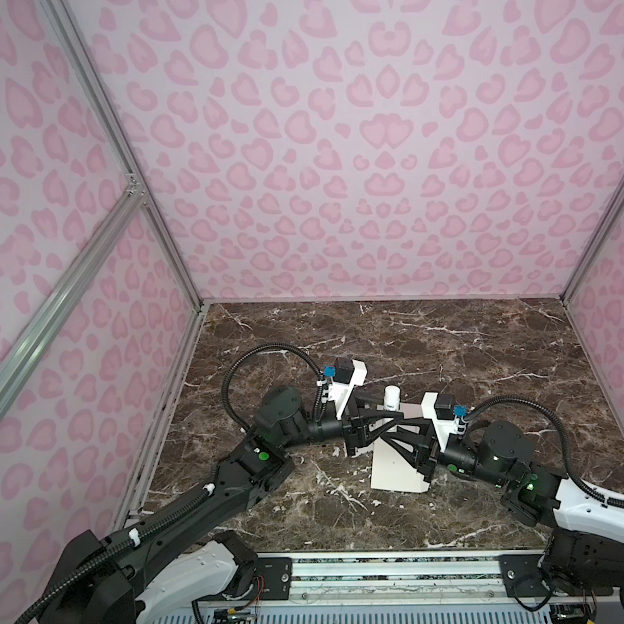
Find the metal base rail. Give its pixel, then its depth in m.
(456, 576), 0.762 m
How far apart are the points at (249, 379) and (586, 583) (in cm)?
83.4
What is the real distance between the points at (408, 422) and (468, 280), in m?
0.704
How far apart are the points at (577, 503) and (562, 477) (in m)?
0.043
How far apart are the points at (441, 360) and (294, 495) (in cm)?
51.6
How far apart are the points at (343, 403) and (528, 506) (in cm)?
30.8
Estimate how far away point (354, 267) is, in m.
1.180
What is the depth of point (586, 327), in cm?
118.9
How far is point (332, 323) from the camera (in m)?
1.176
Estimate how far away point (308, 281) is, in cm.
122.1
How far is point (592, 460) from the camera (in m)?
0.897
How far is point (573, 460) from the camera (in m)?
0.893
